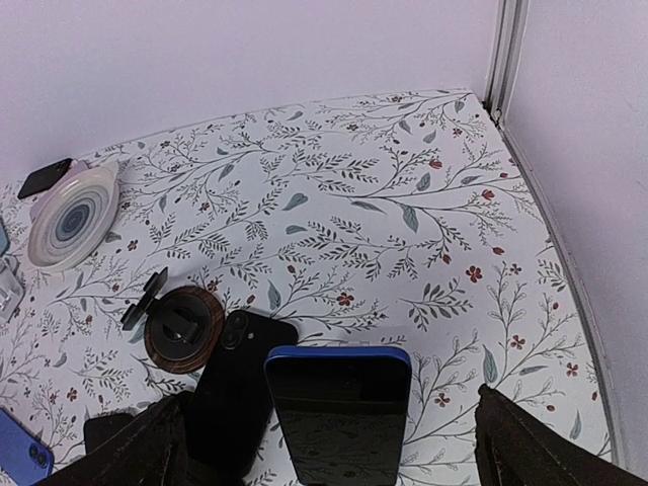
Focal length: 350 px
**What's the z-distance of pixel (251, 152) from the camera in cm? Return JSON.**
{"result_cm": 45.3}

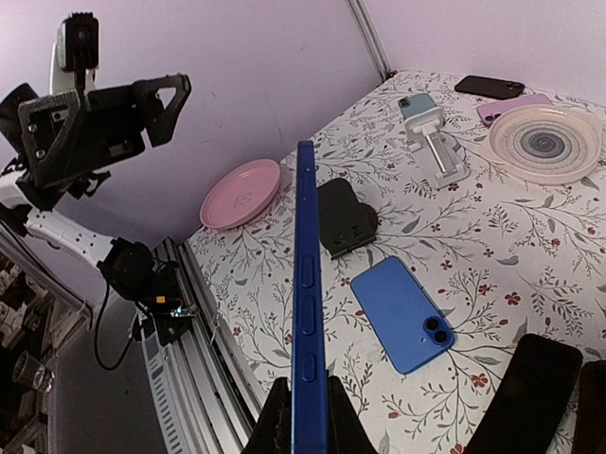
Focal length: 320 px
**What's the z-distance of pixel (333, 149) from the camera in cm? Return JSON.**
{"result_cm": 65.3}

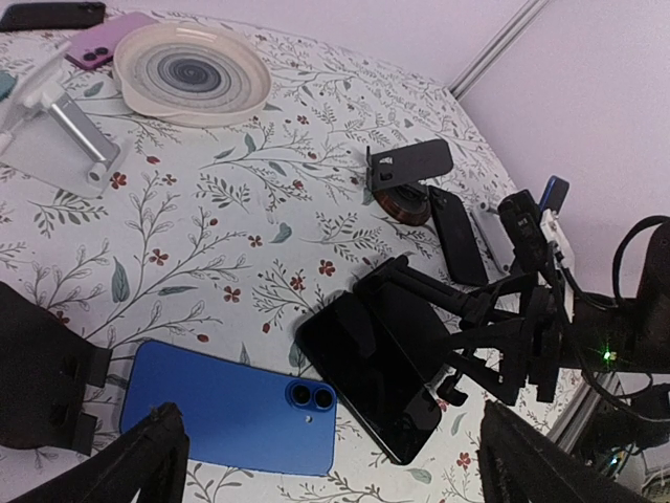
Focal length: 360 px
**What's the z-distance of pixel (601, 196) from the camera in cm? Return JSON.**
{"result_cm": 56.6}

